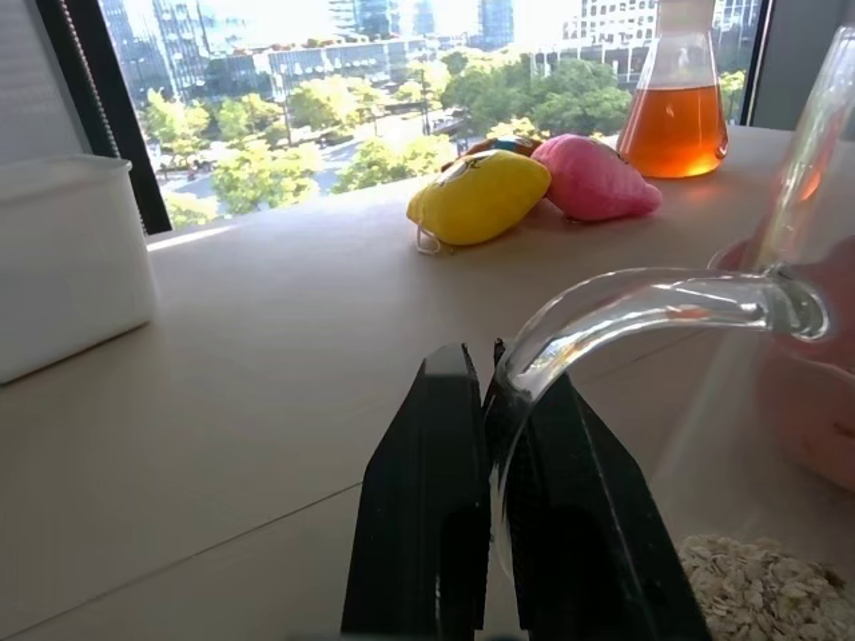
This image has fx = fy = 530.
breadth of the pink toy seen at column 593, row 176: 58 mm.
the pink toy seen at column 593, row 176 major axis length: 91 mm.
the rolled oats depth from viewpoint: 151 mm.
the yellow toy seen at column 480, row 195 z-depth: 395 mm.
